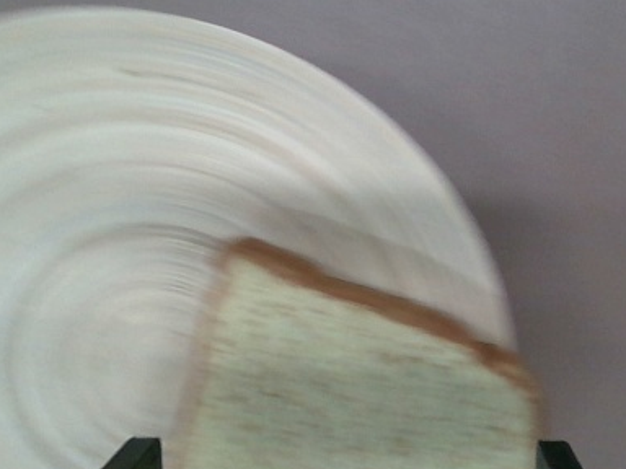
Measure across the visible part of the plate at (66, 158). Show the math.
Real size ≈ 16.9 cm
Edges: (23, 12), (177, 402)
Size in pixels = √((177 − 23)² + (402 − 12)²) = 419 px
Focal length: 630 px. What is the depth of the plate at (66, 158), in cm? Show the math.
Depth = focal length × real size / size in pixels = 630 × 16.9 / 419 = 25.4 cm
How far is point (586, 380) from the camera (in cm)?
29.7
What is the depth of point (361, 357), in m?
0.24
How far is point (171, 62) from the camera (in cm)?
22.7
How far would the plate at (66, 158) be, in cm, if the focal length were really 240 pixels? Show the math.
Depth = focal length × real size / size in pixels = 240 × 16.9 / 419 = 9.7 cm
